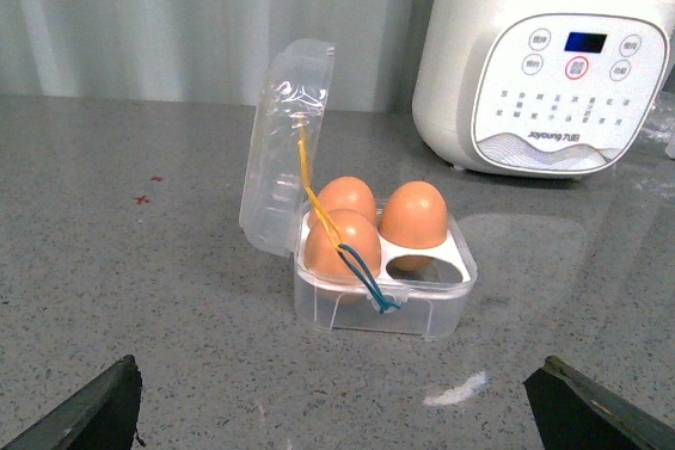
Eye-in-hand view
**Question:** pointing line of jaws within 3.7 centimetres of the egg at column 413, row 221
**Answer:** no

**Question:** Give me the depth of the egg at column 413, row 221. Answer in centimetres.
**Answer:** 28.1 centimetres

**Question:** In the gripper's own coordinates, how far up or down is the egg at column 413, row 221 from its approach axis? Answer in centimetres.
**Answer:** down 4.5 centimetres

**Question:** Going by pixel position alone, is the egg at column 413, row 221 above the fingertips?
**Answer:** yes

